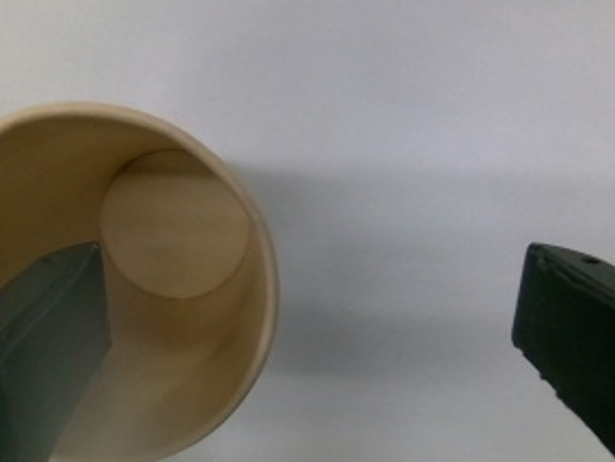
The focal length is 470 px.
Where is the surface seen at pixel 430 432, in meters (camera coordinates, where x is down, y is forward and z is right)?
(0.081, 0.191, 0.049)

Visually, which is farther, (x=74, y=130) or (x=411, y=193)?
(x=411, y=193)

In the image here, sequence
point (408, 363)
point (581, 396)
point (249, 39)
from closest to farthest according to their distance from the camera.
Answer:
point (581, 396) → point (249, 39) → point (408, 363)

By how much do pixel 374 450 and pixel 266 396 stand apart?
0.049 meters

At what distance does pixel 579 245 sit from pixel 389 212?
0.071m

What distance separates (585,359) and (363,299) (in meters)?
0.100

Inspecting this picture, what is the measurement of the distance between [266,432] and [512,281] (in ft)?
0.366

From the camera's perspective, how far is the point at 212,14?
157 mm

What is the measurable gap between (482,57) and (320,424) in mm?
149

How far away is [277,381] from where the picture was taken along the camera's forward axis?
0.183 metres

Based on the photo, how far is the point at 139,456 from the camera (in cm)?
9.1

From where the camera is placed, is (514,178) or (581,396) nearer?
(581,396)

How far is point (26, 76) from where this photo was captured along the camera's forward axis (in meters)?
0.155

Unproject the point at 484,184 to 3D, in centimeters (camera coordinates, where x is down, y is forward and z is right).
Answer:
(-1.7, 17.4, 6.3)

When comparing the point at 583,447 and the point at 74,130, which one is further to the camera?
the point at 583,447

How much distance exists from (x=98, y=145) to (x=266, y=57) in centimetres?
6.8

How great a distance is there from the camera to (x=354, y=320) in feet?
0.591

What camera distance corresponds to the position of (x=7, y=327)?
0.061m

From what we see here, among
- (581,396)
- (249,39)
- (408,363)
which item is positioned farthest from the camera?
(408,363)

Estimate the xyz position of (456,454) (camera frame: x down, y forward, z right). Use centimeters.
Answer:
(9.0, 19.4, 6.0)

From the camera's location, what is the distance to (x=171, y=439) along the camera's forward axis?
0.093 m

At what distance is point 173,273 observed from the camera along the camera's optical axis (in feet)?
0.551

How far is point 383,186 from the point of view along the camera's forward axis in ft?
0.563
